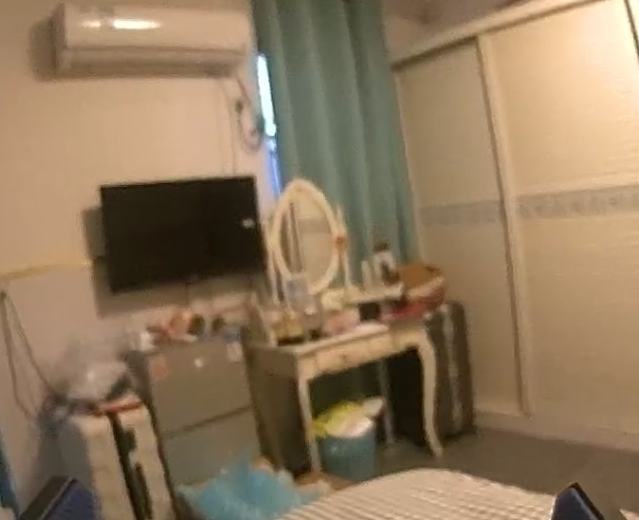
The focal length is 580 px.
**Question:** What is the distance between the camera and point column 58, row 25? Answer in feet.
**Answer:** Approximately 6.8 feet.

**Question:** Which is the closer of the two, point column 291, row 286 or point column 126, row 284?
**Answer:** Point column 126, row 284 is the nearer one.

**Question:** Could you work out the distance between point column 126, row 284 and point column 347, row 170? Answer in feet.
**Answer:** roughly 4.2 feet

